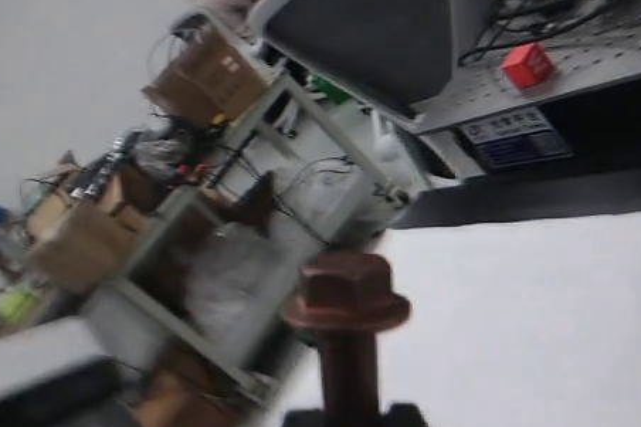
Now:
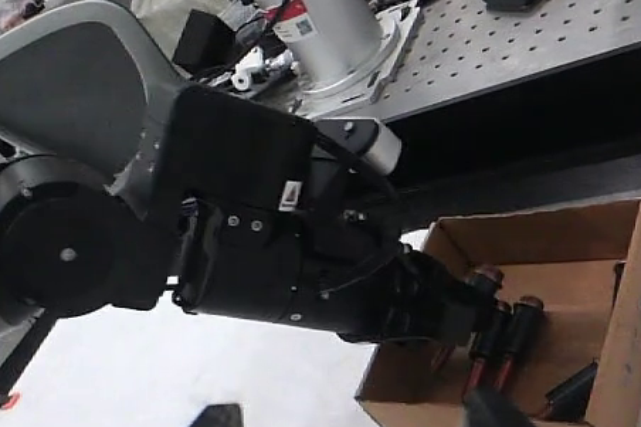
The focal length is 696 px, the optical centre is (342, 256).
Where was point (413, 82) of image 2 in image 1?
out of view
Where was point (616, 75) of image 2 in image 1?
out of view
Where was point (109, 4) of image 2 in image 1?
out of view
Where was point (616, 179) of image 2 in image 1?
out of view
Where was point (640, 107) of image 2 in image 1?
out of view
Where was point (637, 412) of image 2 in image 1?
out of view
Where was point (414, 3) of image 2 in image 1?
out of view
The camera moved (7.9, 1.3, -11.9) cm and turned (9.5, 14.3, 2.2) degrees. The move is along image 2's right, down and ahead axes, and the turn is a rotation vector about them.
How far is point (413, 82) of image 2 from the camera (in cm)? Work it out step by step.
In image 1: out of view, so can't triangulate
Depth ~ 69.0 cm
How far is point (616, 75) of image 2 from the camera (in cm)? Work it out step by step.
In image 1: out of view, so can't triangulate
Depth ~ 55.2 cm
